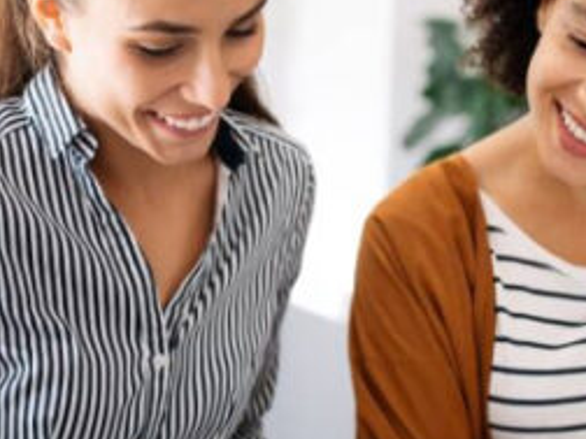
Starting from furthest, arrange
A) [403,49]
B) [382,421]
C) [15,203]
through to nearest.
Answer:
[403,49] > [382,421] > [15,203]

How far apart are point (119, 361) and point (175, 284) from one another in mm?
100

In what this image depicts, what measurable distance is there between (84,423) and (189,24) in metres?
0.35

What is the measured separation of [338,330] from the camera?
2.79 meters

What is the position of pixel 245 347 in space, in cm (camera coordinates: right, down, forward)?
(-4, 12, 142)

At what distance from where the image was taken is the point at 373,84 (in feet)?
15.9

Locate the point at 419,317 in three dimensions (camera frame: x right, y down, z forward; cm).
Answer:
(12, 9, 147)

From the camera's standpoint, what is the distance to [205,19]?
117 cm

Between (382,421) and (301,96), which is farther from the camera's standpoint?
(301,96)

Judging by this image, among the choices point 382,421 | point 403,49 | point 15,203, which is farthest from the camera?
point 403,49

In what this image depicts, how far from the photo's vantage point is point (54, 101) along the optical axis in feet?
4.17

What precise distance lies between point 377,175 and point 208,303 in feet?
11.6

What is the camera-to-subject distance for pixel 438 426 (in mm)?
1453

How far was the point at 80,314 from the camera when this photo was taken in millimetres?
1275

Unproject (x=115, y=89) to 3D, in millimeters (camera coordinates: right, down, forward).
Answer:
(-139, -101, 1190)

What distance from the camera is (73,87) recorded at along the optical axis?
4.16 ft

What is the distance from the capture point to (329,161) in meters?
5.13

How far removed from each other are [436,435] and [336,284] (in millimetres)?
3630

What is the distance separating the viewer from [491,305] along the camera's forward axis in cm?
149

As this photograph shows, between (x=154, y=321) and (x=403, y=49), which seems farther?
(x=403, y=49)

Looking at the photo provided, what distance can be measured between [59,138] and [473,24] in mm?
582

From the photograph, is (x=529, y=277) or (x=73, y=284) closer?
(x=73, y=284)

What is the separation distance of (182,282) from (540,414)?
15.3 inches
